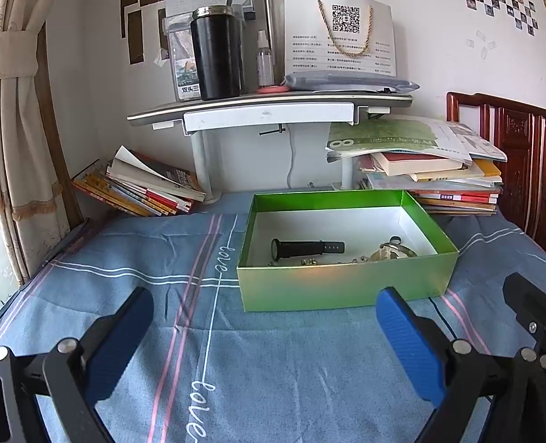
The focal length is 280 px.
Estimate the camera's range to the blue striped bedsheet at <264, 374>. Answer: 25.5 cm
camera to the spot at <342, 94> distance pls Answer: 35.9 cm
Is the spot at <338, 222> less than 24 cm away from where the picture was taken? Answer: no
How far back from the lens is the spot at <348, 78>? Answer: 39.6 cm
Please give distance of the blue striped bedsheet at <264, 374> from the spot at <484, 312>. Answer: 29.6 cm
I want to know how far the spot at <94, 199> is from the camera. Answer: 58.6 cm
